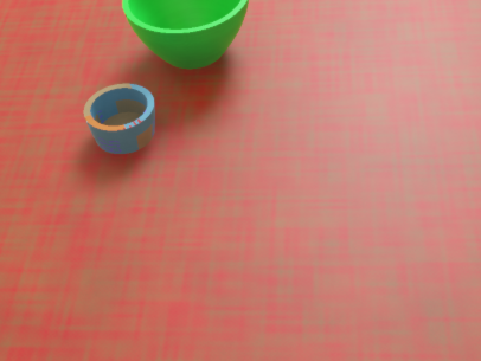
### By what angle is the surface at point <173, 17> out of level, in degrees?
58

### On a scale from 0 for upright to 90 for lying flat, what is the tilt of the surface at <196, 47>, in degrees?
20

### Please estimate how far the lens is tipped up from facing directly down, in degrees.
44

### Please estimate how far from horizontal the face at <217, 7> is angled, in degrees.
61

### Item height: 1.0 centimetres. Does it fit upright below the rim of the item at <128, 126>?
yes

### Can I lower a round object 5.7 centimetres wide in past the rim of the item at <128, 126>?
no

